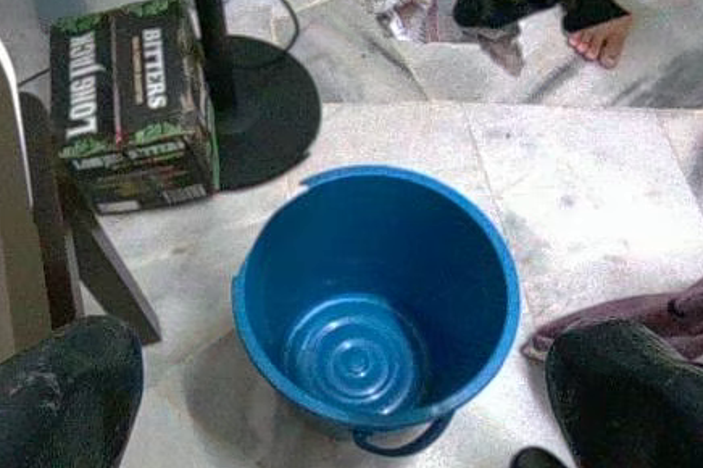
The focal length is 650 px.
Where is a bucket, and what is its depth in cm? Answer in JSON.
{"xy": [378, 288], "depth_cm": 82.6}
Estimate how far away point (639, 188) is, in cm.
92.6
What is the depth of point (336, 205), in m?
0.692
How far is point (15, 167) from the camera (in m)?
0.310
